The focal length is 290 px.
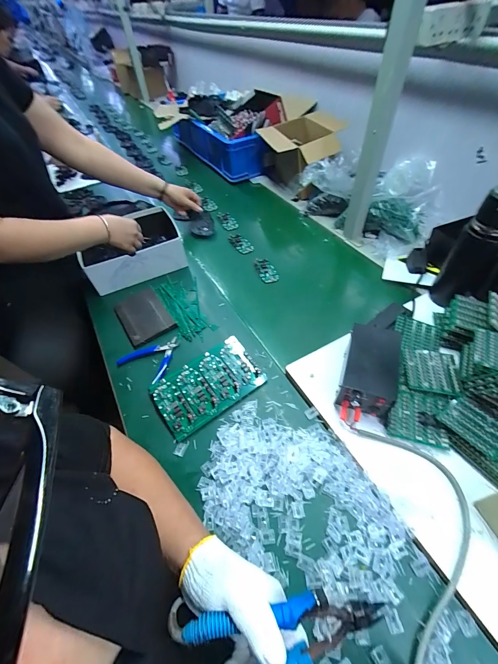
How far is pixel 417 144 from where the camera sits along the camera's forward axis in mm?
938

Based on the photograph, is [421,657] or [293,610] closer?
[293,610]

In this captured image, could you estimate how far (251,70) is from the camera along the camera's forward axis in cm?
131.6

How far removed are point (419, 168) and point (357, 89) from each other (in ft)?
2.957

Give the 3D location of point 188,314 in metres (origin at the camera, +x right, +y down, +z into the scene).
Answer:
(-0.137, -0.038, 0.656)

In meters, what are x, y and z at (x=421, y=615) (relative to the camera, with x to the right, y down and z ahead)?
(0.201, 0.330, 0.340)

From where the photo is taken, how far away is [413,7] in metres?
0.508

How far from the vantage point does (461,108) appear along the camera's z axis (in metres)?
0.849

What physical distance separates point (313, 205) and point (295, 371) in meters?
0.605

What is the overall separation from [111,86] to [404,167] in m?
2.048

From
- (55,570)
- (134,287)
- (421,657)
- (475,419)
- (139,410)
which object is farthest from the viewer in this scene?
(134,287)

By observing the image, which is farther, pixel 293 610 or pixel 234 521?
pixel 234 521

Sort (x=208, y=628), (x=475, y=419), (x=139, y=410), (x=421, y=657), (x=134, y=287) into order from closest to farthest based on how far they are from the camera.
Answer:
(x=208, y=628), (x=421, y=657), (x=475, y=419), (x=139, y=410), (x=134, y=287)

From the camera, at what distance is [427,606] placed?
0.345 meters

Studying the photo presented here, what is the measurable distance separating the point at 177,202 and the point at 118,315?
0.365 metres

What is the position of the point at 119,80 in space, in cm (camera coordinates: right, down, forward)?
(-76.3, -148.4, 172.0)

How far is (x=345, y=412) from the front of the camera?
0.477m

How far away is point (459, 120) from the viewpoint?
0.878 meters

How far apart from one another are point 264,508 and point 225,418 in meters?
0.150

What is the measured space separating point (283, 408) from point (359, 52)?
1542mm

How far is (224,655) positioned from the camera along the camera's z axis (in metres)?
0.305

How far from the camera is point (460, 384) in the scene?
0.487 meters

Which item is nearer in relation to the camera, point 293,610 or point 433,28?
point 293,610
